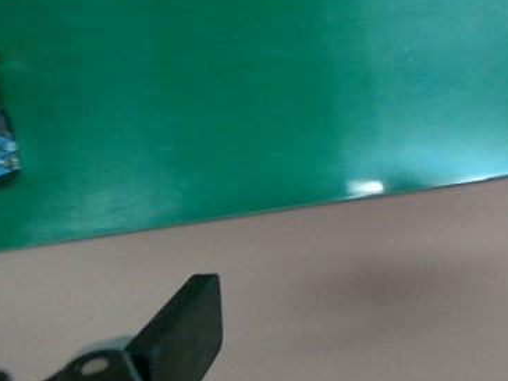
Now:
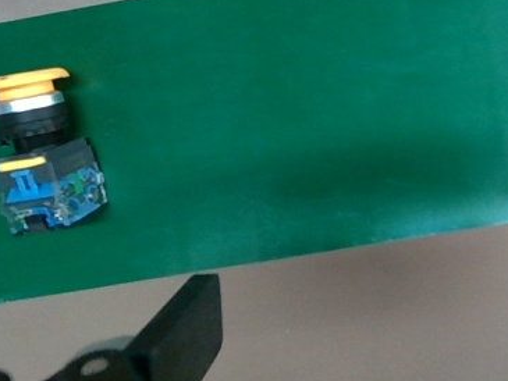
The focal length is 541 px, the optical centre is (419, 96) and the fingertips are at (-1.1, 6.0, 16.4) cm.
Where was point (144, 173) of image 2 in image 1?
[53, 143]
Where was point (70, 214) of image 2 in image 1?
out of view
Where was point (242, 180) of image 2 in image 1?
[144, 151]
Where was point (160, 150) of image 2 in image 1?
[70, 122]
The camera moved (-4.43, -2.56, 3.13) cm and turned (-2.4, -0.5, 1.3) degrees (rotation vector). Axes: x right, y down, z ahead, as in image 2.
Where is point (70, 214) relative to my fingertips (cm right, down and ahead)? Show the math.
In image 1: out of view, so can't triangulate
Depth ~ 26.7 cm
Right of the camera ~ -17.5 cm
Down from the camera ~ 5.9 cm
From the fingertips = (right, down, depth) - fingertips = (-17.5, 5.9, 26.7) - (-1.1, 6.0, 16.4) = (-16.4, -0.1, 10.3) cm
Between the fingers? no
